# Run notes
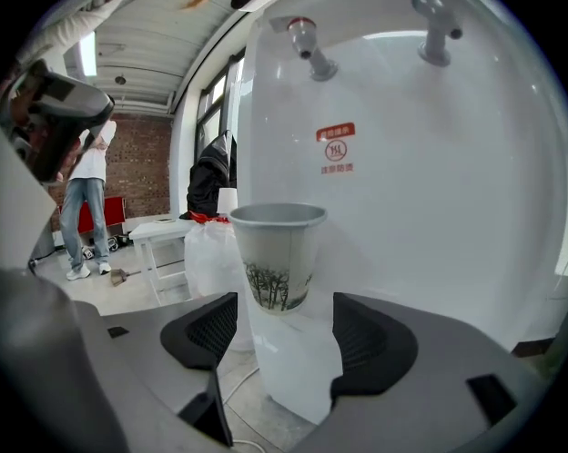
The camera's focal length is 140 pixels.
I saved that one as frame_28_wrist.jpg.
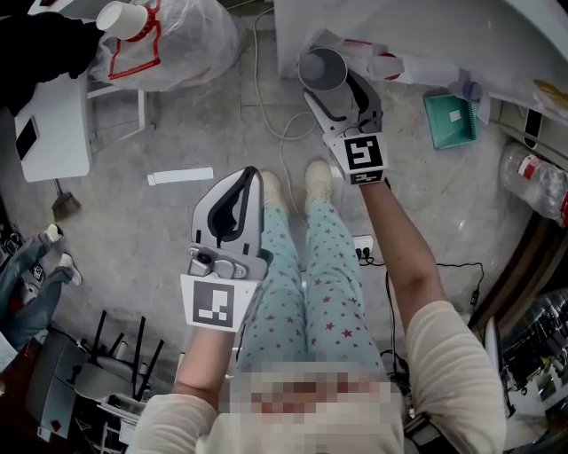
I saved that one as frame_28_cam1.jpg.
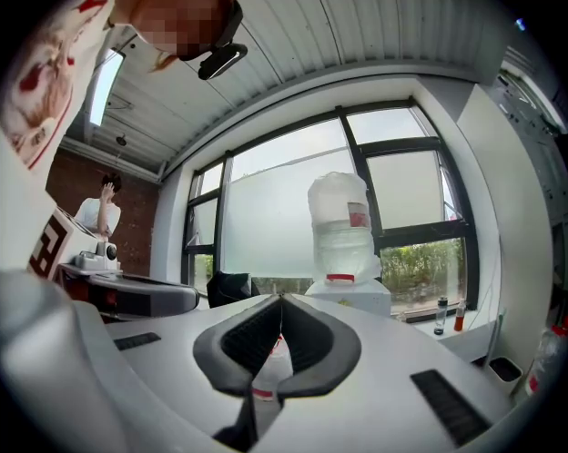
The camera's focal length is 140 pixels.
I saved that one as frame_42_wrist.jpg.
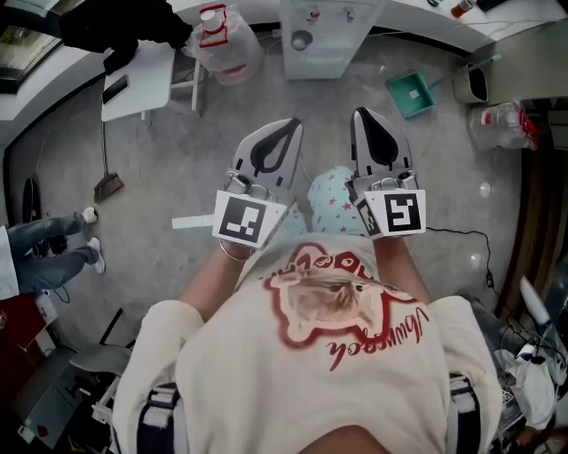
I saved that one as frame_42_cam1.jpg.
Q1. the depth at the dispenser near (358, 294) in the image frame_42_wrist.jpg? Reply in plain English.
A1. 1.3 feet or so.

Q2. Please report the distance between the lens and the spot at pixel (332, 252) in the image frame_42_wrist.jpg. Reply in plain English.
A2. That's 1.7 feet.

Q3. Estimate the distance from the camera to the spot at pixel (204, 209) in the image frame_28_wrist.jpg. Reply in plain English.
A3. Depth: 1.5 feet.

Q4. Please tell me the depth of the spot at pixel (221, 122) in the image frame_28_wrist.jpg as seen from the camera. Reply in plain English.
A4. Close to 4.1 feet.

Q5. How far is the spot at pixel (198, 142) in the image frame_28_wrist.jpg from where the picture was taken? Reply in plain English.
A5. Roughly 5.9 feet.

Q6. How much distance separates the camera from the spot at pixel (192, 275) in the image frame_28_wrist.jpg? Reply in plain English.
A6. Roughly 1.1 feet.

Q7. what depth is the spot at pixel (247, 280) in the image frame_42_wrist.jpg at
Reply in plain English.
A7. 2.8 feet.

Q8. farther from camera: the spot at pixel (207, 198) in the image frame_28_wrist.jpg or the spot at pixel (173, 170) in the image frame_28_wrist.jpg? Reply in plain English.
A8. The spot at pixel (173, 170) in the image frame_28_wrist.jpg lies farther out.

